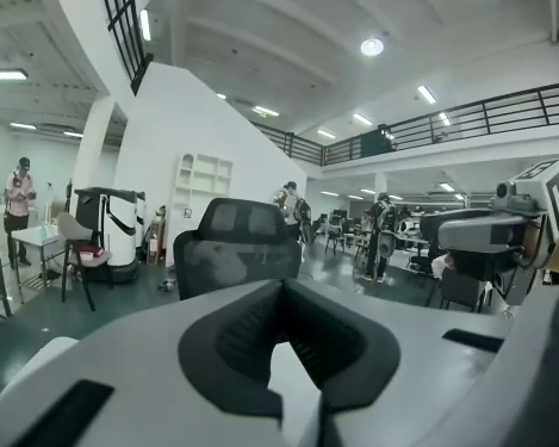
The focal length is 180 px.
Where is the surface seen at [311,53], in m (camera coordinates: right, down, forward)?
(1.052, -5.372, 4.141)

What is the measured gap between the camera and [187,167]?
10.024 ft

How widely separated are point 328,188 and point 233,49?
5843 millimetres

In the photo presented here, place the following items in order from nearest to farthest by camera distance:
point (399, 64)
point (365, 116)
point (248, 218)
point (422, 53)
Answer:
point (248, 218), point (422, 53), point (399, 64), point (365, 116)

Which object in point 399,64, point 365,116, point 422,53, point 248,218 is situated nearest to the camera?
point 248,218

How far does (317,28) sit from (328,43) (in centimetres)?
63.5

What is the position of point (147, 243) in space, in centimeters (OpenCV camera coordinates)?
(-223.8, 42.2, 272.9)

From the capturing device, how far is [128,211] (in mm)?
1921

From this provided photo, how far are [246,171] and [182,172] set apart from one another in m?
1.306

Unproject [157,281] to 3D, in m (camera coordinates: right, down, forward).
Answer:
(-1.671, 0.869, 2.261)

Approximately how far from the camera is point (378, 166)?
14.701ft

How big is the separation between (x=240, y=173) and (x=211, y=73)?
4915 mm

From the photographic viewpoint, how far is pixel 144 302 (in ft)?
5.778

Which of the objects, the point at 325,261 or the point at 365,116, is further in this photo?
the point at 365,116

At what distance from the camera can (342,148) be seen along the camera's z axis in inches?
223.23

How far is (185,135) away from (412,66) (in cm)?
649.5

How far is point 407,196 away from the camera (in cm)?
574.5

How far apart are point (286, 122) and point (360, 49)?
4056 millimetres

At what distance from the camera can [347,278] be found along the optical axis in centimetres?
345.4

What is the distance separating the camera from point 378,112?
17.185 ft

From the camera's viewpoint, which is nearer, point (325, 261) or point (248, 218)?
point (248, 218)

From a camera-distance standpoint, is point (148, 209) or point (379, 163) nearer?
point (148, 209)

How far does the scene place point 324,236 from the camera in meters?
6.249
